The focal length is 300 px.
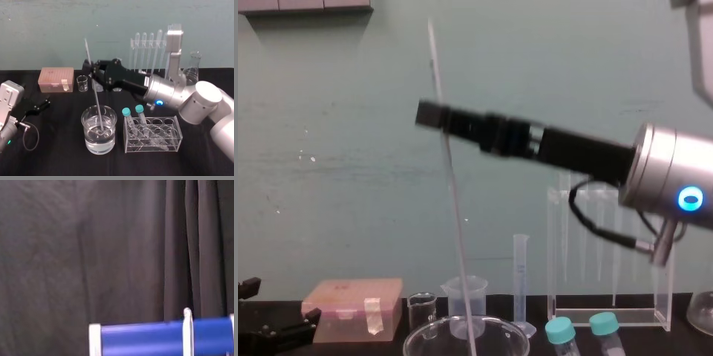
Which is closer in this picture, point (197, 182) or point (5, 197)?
point (197, 182)

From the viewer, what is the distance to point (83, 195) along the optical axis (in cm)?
131.8

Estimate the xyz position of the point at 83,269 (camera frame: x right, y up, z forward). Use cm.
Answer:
(-13.5, -1.1, 131.4)

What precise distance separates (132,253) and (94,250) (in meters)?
0.16

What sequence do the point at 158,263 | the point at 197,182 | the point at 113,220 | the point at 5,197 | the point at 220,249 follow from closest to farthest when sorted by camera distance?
the point at 220,249, the point at 197,182, the point at 158,263, the point at 113,220, the point at 5,197

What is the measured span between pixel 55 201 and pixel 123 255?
14.49 inches

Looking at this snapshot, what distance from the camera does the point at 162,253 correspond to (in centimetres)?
116.0

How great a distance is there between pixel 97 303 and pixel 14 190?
0.60 metres

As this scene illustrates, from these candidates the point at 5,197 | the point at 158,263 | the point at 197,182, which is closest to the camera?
the point at 197,182

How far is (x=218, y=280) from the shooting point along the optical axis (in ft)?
2.95

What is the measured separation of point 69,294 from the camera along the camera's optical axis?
133.0cm

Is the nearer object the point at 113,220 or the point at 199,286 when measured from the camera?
the point at 199,286

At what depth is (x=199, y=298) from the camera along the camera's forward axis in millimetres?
1000

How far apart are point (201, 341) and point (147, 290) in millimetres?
649

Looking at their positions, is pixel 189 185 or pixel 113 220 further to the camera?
pixel 113 220

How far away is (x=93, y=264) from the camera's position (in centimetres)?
130.1

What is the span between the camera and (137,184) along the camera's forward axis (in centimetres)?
125.6

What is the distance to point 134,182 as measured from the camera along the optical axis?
126.0 cm

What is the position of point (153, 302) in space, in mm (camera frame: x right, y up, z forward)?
(144, -134, 1182)

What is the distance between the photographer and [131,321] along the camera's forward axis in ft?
4.08

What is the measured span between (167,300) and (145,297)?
0.445 ft

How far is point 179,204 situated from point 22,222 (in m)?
0.69

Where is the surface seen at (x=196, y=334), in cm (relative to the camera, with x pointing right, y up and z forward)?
(15.2, -12.6, 56.1)
